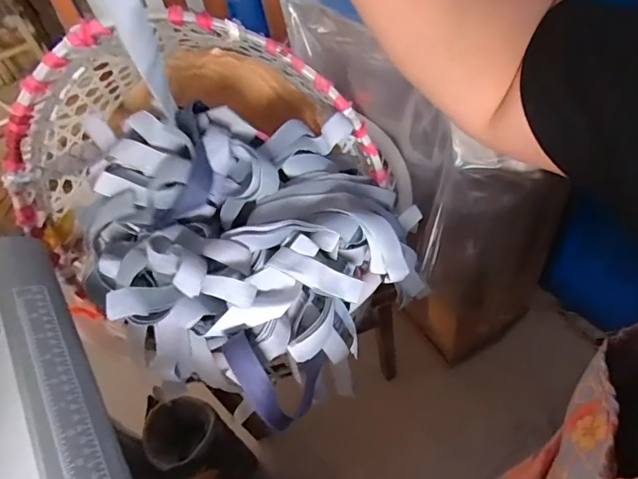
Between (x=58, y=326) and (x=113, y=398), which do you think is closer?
(x=58, y=326)

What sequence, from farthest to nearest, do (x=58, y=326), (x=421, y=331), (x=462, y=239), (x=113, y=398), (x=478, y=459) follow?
1. (x=421, y=331)
2. (x=478, y=459)
3. (x=113, y=398)
4. (x=462, y=239)
5. (x=58, y=326)

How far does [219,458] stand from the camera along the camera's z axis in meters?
0.825

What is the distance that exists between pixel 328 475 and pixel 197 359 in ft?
1.973

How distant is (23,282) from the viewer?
0.457 metres

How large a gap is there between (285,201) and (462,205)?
0.256 m

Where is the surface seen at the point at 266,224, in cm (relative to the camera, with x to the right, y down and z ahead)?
(-4.9, -1.5, 44.7)

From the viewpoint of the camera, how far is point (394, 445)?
97.1cm

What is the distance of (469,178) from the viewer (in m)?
0.559

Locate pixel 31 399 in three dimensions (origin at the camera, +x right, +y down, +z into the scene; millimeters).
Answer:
(-216, 121, 363)

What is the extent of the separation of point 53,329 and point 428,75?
1.239 feet

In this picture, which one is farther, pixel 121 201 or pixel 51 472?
pixel 121 201

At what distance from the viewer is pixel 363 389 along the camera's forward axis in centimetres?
104.0

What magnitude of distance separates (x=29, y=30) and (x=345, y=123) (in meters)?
2.144

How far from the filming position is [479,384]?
0.985 metres

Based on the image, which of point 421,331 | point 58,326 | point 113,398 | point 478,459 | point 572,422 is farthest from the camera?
point 421,331

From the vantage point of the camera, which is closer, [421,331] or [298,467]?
[298,467]

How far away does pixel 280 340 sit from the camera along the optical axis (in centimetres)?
45.3

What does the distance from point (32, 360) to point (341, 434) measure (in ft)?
2.426

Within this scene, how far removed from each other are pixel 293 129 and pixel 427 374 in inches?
28.38

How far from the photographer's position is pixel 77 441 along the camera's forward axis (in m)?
0.347

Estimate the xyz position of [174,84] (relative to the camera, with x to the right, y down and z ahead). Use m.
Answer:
(-0.201, -0.217, 0.659)

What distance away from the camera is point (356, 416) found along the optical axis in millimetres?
1009
